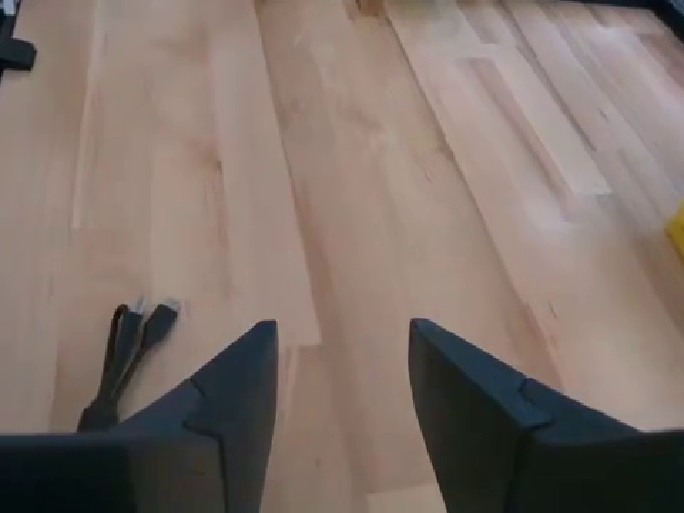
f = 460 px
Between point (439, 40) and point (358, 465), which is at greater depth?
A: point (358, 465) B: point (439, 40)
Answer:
B
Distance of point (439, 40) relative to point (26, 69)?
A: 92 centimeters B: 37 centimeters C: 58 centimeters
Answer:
B
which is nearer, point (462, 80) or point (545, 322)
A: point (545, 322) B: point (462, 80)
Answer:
A
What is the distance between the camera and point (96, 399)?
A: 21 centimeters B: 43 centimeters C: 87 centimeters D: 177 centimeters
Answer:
A
